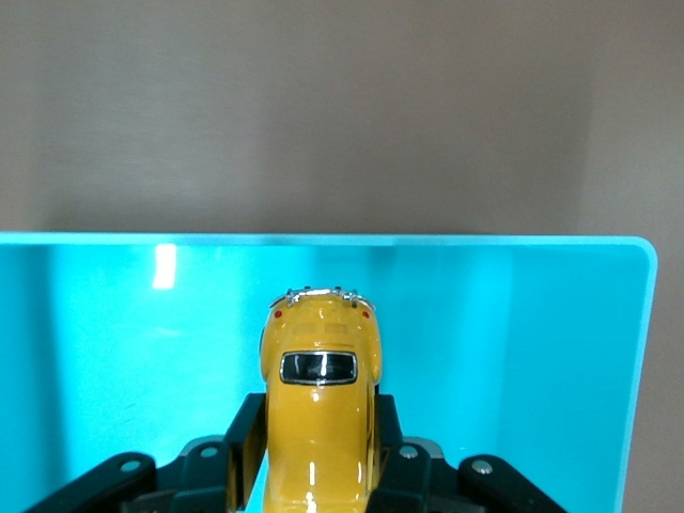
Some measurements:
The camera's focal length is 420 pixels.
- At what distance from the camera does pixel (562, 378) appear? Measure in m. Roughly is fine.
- Depth: 0.24 m.
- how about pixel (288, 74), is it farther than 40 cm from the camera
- No
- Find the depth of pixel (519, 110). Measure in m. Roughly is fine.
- Close to 0.26 m.
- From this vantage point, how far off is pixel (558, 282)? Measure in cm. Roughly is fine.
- Its depth is about 25 cm.
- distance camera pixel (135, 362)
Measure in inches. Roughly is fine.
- 9 in, roughly.
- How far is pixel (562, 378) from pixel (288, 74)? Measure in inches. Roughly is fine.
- They're about 9 in apart.
